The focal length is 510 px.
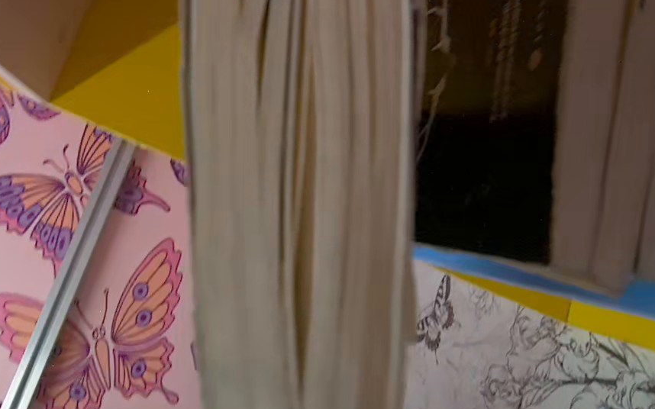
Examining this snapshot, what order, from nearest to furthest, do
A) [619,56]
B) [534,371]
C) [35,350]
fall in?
[619,56]
[534,371]
[35,350]

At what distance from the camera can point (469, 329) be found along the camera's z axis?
530 mm

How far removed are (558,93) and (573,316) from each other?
0.947 feet

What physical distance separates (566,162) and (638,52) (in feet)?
0.134

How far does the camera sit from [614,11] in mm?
159

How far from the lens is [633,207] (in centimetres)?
16.0

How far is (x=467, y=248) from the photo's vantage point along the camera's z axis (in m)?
0.191

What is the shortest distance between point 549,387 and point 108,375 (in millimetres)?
533

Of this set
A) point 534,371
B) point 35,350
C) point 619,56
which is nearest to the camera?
point 619,56

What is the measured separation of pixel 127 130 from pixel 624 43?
0.851 feet

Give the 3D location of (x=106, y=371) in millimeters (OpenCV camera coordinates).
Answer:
(-293, 200, 691)

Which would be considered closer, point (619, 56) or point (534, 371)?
point (619, 56)

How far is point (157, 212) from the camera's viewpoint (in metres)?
0.697

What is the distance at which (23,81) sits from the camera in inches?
9.43

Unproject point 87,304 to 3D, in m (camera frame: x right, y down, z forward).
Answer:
(-0.319, 0.121, 0.679)

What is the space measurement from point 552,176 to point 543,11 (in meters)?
0.053

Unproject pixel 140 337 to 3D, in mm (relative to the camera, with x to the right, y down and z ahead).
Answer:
(-253, 162, 701)

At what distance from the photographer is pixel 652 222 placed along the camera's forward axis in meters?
0.161

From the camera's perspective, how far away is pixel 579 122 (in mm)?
156

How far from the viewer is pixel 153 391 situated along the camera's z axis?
70.9 cm

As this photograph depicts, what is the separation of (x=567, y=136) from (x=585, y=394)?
0.967ft
